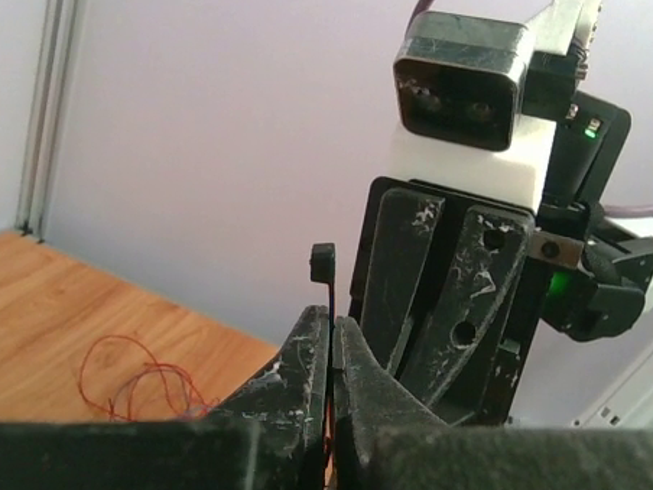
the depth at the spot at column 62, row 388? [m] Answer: 0.591 meters.
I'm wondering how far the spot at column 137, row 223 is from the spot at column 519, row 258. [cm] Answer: 77.6 centimeters.
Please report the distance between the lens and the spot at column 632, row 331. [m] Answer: 0.764 meters.
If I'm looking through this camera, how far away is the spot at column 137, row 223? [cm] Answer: 87.5 centimeters.
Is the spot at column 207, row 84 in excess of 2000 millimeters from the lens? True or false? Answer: False.
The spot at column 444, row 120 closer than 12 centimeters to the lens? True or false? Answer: False.
